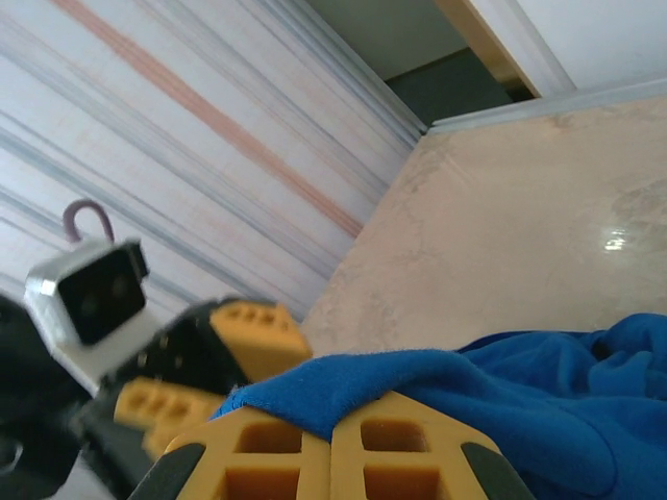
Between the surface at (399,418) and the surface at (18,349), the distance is 9.9 inches.
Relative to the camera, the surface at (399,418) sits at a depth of 2.8 inches.
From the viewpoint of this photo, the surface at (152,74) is 26.9 inches away.
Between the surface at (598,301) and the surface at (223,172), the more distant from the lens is the surface at (223,172).
